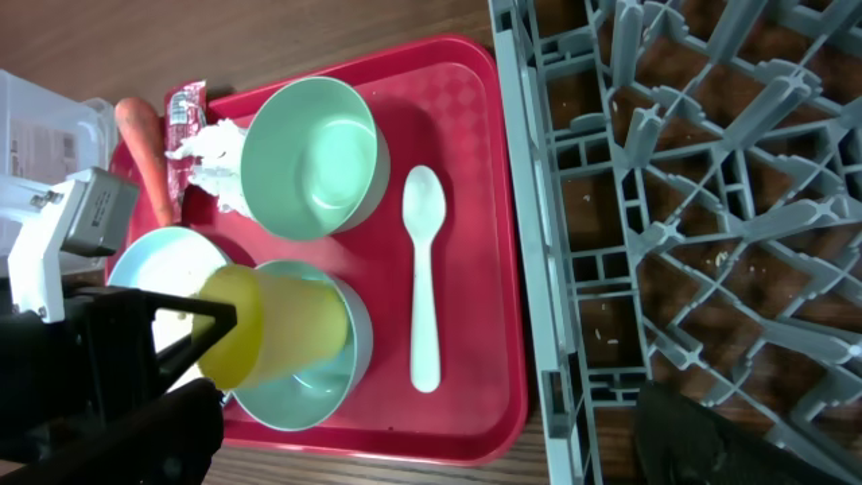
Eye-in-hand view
Would the carrot survive a crop that discards the right half of the image?
=> yes
After spinning the image half a turn, is the carrot on the left-hand side?
=> no
